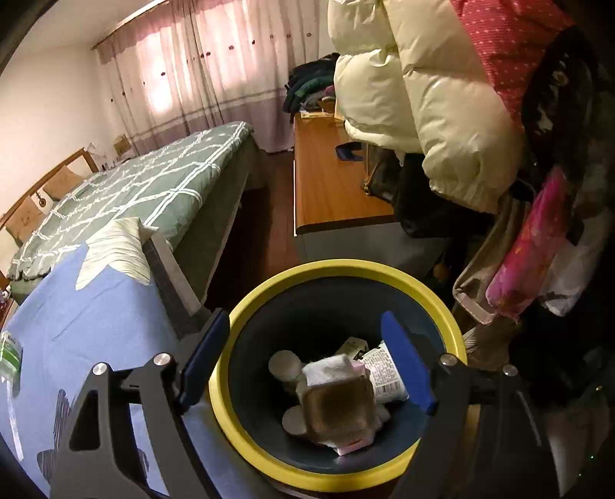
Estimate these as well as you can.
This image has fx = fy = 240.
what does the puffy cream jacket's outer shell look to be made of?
It looks like a smooth synthetic fabric, probably nylon or polyester.

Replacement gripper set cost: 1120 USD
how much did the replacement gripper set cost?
1120 USD

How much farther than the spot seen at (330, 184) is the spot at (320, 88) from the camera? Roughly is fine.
100 centimetres

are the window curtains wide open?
No, they're drawn.

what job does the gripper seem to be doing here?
Putting trash in a bin.

